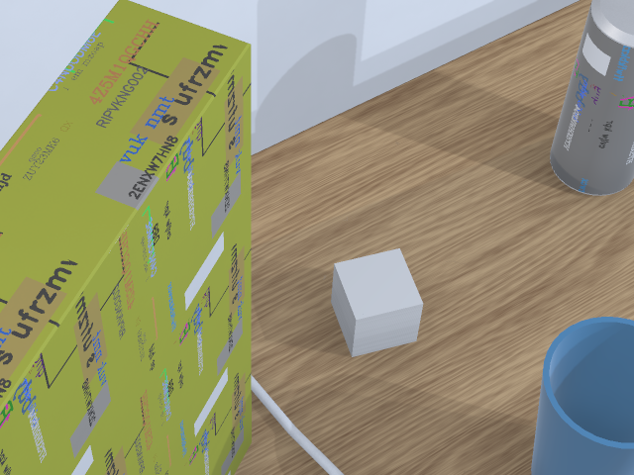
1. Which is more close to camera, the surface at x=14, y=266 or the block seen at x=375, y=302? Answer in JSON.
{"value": "surface at x=14, y=266"}
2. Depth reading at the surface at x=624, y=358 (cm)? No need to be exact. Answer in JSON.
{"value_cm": 67}
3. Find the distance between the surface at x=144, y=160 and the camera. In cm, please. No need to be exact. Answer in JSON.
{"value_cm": 44}
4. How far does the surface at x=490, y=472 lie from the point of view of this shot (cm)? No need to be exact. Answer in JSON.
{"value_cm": 71}
